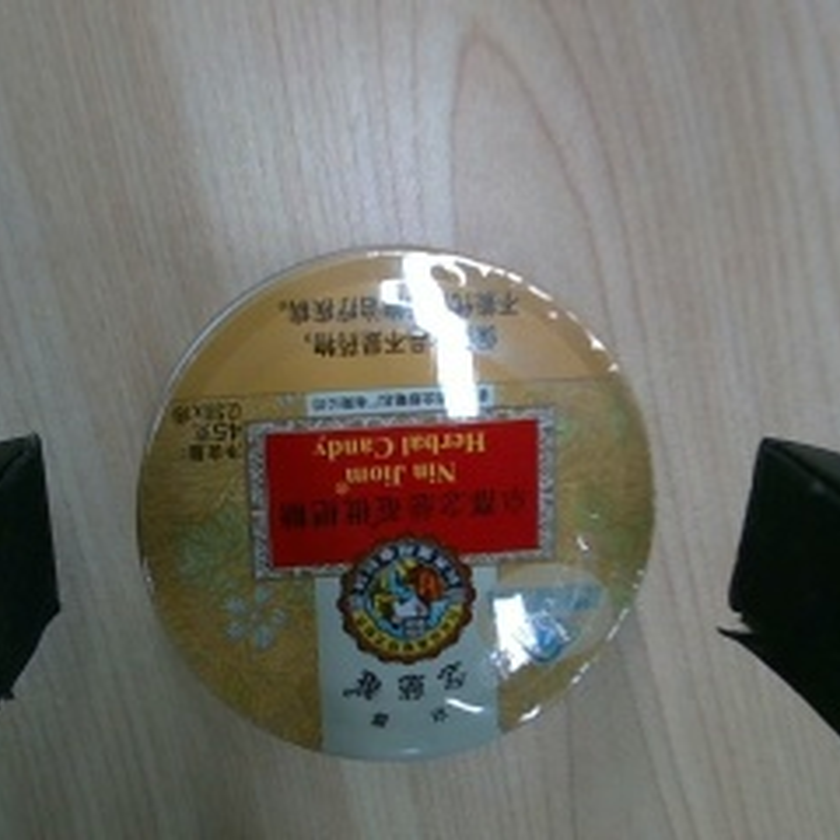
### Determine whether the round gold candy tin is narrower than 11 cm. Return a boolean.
True

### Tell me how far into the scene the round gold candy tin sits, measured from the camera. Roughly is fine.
About 10 cm.

